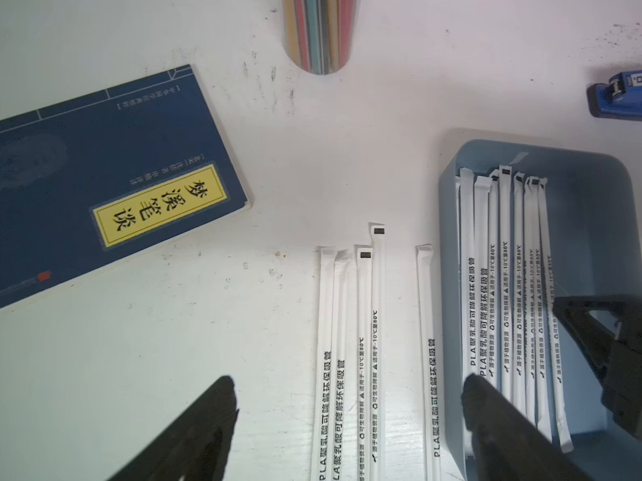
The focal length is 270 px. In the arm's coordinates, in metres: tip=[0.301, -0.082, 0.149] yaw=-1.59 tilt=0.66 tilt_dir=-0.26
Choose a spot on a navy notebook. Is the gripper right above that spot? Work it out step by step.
Navy notebook: at (102, 172)
Where the gripper would land: (327, 330)
Offset right in the image: about -0.175 m
Offset up in the image: about 0.115 m
Image right, in the arm's axes = (cos(yaw), sin(yaw)) = (cos(-1.59), sin(-1.59)) = (-0.019, -1.000)
Image up, in the arm's axes = (-sin(yaw), cos(yaw)) = (1.000, -0.019)
Move = offset right * image right + offset up * image up = -0.175 * (-0.019, -1.000) + 0.115 * (1.000, -0.019) = (0.118, 0.173) m
Target = tip + move = (0.301, -0.082) + (0.118, 0.173) = (0.419, 0.091) m
Length of the move = sqrt(0.118^2 + 0.173^2) = 0.209 m
Lined up (within 0.02 m)? 0.209 >= 0.02, so no
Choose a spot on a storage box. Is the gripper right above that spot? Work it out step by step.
Storage box: at (592, 216)
Where the gripper would land: (327, 330)
Offset right in the image: about 0.278 m
Offset up in the image: about 0.101 m
Image right, in the arm's axes = (cos(yaw), sin(yaw)) = (cos(-1.59), sin(-1.59)) = (-0.019, -1.000)
Image up, in the arm's axes = (-sin(yaw), cos(yaw)) = (1.000, -0.019)
Move = offset right * image right + offset up * image up = 0.278 * (-0.019, -1.000) + 0.101 * (1.000, -0.019) = (0.096, -0.280) m
Target = tip + move = (0.301, -0.082) + (0.096, -0.280) = (0.397, -0.362) m
Length of the move = sqrt(0.096^2 + (-0.280)^2) = 0.296 m
Lined up (within 0.02 m)? 0.296 >= 0.02, so no
